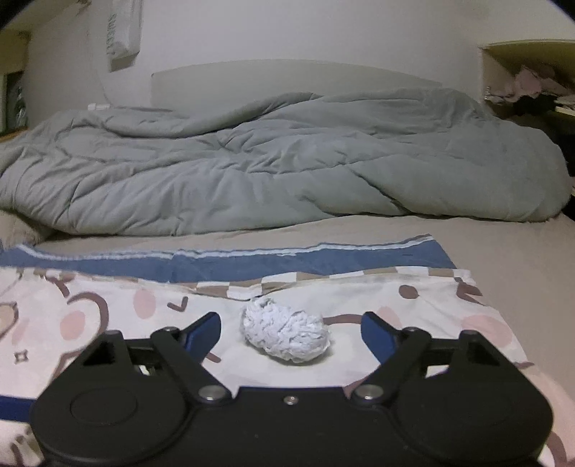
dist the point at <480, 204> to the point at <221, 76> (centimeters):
91
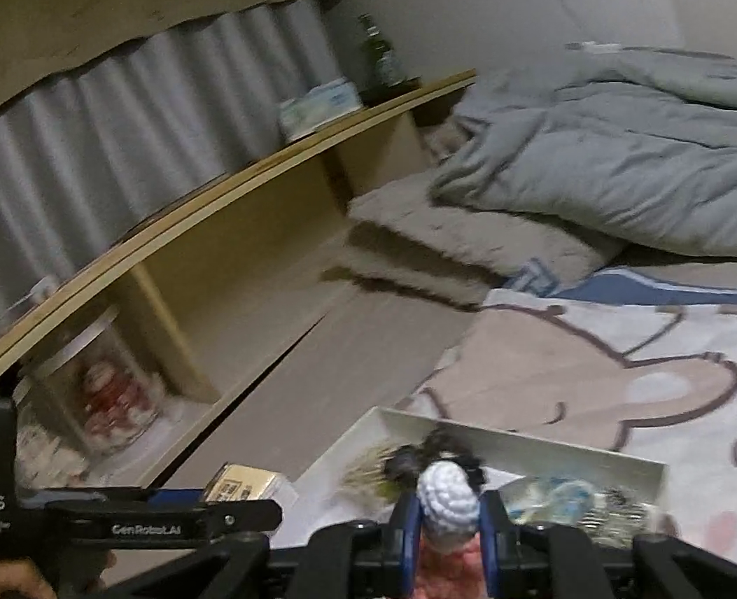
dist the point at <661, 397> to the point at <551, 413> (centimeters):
12
